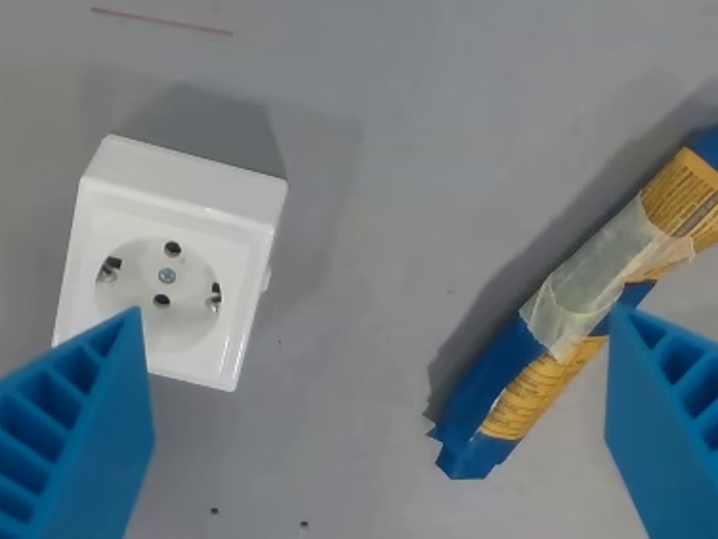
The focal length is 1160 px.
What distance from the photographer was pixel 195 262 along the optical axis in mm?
373

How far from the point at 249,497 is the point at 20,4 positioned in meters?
0.20

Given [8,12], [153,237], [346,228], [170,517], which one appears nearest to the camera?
[153,237]

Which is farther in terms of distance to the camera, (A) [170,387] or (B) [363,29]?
(A) [170,387]

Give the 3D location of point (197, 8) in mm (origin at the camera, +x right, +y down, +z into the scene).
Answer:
(-52, -83, 380)

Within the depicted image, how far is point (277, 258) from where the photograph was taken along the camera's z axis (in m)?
0.41

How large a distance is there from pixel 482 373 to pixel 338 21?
0.13 meters

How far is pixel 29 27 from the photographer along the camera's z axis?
38.2 centimetres

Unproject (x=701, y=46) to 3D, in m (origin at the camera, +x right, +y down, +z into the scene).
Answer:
(0.111, -0.072, 0.383)

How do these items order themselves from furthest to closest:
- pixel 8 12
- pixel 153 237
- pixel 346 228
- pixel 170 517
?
pixel 170 517 → pixel 346 228 → pixel 8 12 → pixel 153 237

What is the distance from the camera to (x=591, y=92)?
1.276 ft

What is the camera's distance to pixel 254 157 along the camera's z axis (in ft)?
1.30

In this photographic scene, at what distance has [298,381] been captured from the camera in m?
0.43

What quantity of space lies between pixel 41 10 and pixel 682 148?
21.6 centimetres

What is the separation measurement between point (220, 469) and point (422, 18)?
18.6 centimetres

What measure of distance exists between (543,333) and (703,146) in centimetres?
7.9

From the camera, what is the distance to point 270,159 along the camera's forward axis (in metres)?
0.40

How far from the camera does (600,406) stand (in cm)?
43.2

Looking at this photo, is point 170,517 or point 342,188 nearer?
point 342,188

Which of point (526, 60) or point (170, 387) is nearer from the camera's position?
point (526, 60)

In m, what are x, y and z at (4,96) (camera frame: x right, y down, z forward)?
(-0.117, -0.057, 0.391)

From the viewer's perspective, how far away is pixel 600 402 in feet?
1.42

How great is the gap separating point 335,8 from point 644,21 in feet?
0.33
